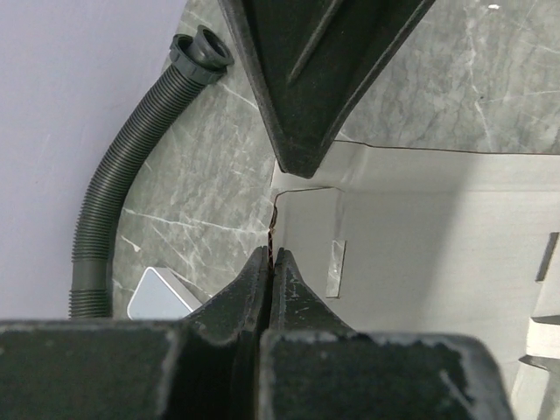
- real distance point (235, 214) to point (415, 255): 10.4 inches
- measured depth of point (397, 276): 7.3 inches
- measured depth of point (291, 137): 5.1 inches
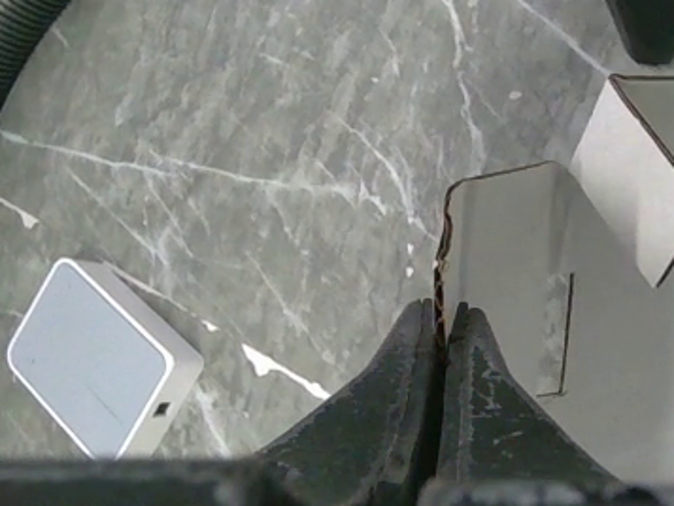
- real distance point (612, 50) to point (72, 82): 13.1 inches
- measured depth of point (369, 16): 16.2 inches
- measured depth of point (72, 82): 20.6 inches
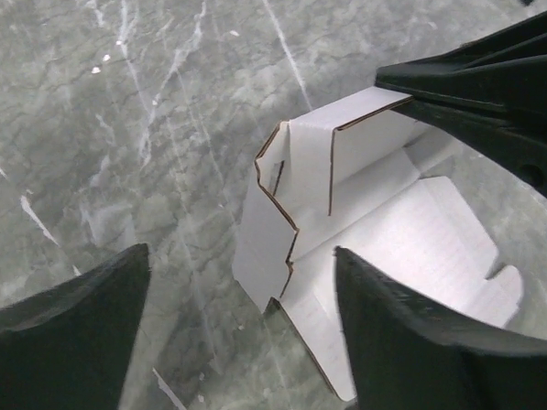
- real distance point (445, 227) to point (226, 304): 6.3 inches
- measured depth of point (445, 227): 10.5 inches
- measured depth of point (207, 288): 7.6 inches
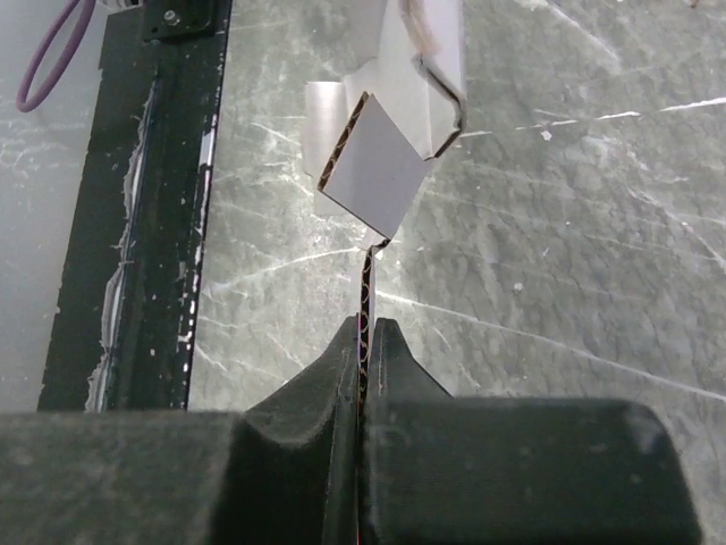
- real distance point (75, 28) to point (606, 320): 20.8 inches
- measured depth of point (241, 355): 13.4 inches
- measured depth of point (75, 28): 18.9 inches
